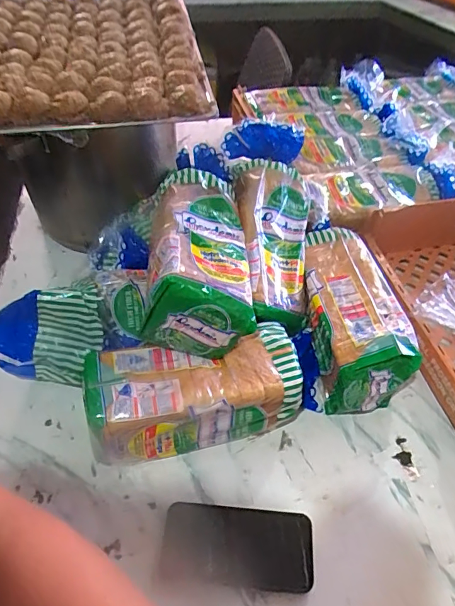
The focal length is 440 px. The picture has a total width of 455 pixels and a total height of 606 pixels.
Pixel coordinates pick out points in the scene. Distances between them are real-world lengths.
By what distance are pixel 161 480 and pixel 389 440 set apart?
30.7 cm

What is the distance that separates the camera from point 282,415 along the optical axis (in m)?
0.566

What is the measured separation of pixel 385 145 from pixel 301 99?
247 millimetres

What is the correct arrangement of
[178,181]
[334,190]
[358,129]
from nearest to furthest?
[178,181] → [334,190] → [358,129]

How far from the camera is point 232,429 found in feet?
1.848

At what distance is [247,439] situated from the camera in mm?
595

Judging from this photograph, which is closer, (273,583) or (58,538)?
(58,538)

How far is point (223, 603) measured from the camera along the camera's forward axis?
1.548 feet

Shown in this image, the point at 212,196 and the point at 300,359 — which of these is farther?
the point at 212,196

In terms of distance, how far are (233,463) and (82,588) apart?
0.327 meters

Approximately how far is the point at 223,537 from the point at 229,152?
0.573 meters

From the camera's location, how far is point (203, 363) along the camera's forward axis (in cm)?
55.5

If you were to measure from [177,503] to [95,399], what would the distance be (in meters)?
0.163

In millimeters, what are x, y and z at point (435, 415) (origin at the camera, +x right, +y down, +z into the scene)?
(299, 161, 630)

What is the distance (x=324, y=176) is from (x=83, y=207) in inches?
17.72

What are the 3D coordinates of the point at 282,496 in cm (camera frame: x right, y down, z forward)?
(6.7, 23.8, 54.2)

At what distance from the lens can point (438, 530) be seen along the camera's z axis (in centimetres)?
52.4

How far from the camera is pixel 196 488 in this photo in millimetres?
545

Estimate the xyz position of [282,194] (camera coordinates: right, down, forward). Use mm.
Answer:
(85, -166, 675)

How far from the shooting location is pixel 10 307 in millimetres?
580

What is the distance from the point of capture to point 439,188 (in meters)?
0.793

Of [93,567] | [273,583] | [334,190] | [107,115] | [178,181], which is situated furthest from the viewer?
[334,190]
